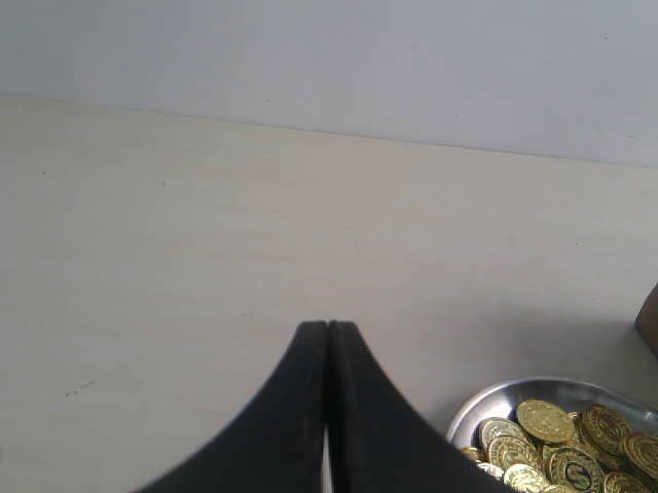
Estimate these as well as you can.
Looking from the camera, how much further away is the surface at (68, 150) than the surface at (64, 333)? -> 20.4 cm
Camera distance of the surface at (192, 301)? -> 38.0 cm
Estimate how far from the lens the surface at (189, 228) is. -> 45.5 cm
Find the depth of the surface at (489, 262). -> 47.1 cm
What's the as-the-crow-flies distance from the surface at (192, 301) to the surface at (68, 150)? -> 27.7 cm
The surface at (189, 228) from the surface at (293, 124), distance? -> 27.7 cm
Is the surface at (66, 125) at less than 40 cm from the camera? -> No
